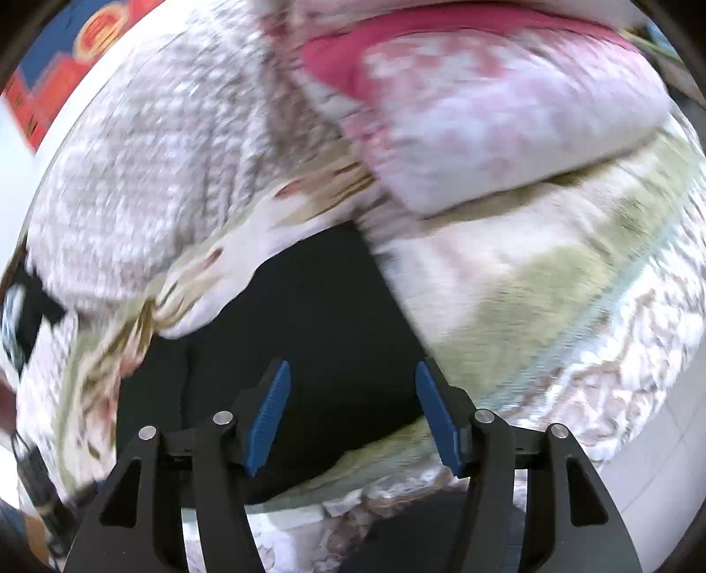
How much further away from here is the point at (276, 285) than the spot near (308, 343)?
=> ~1.7 in
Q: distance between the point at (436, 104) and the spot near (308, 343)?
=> ~6.8 in
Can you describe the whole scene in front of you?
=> A piece of black fabric lies on a bed covered with patterned bedding in cream, green and other soft colours. A folded pink and white bundle sits toward the back, and a pale tiled floor shows at the right. Black gripper fingers with blue pads reach in from the bottom.
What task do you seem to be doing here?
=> I seem to be handling or folding a piece of black cloth laid out on a bed.
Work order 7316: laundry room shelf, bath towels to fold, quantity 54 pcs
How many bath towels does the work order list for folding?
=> 54 pcs
